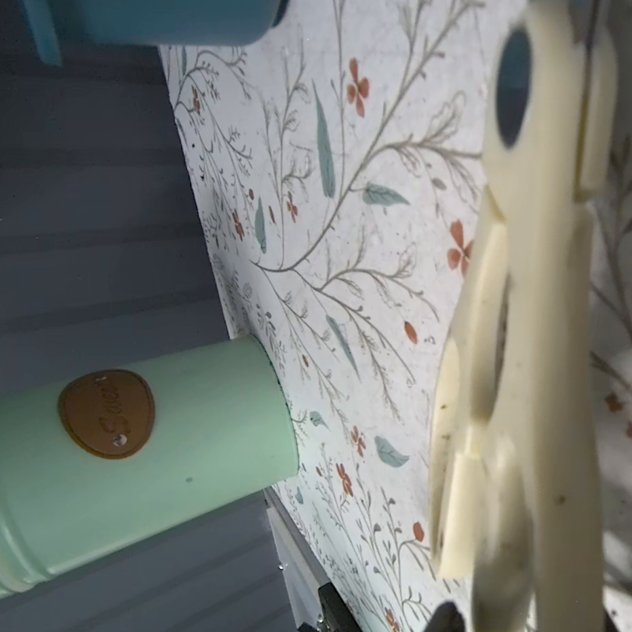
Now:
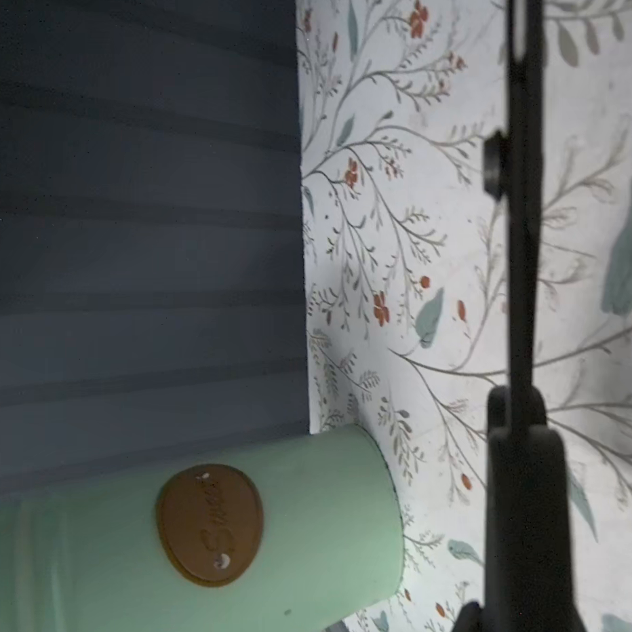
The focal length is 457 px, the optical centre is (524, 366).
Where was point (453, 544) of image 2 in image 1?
[311, 414]
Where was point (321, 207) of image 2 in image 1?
[189, 137]
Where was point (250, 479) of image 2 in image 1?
[143, 378]
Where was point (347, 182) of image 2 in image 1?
[196, 109]
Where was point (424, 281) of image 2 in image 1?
[251, 193]
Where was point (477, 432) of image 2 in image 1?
[300, 317]
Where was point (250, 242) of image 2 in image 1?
[144, 178]
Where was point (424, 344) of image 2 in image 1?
[263, 250]
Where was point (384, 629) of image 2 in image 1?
[301, 501]
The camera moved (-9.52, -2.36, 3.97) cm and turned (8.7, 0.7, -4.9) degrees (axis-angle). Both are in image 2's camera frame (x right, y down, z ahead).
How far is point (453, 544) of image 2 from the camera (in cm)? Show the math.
In image 1: (311, 414)
Lens distortion: small, but non-square pixels can throw off triangulation
Estimated depth ≈ 21.8 cm
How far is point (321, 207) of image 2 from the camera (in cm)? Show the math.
In image 1: (189, 137)
Lens distortion: small, but non-square pixels can throw off triangulation
Estimated depth ≈ 29.2 cm
